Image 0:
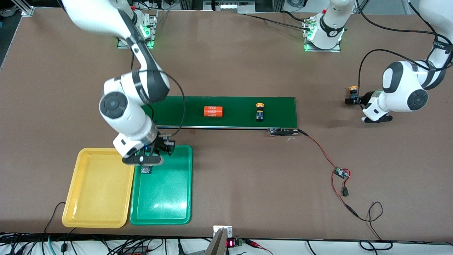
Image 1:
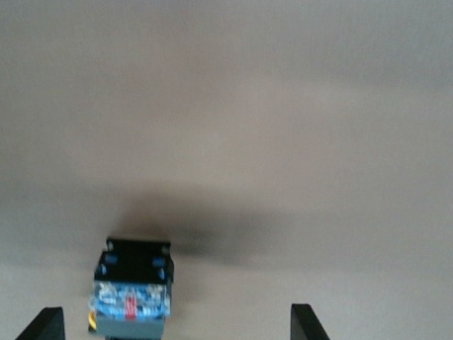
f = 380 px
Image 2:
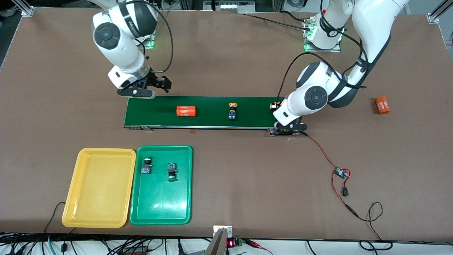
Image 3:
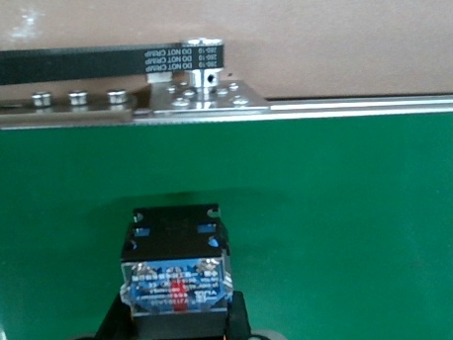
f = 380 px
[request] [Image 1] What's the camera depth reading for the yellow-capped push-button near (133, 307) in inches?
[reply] 6.7 inches.
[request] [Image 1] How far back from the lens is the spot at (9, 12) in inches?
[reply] 5.0 inches.
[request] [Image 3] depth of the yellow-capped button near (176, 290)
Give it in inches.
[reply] 5.1 inches.
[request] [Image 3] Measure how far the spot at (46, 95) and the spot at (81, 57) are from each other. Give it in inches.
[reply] 0.8 inches.
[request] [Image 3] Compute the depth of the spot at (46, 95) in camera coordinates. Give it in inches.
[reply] 5.8 inches.
